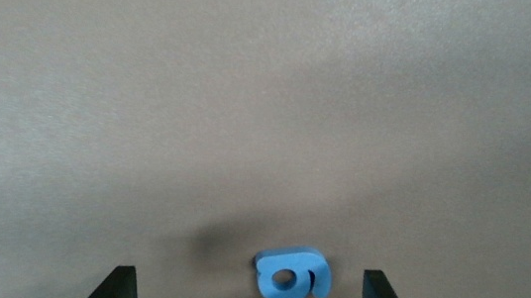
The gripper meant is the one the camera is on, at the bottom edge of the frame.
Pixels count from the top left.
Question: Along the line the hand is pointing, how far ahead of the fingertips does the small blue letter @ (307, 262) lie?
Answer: approximately 0.8 centimetres

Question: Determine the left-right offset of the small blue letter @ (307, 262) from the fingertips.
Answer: right: 2.5 centimetres

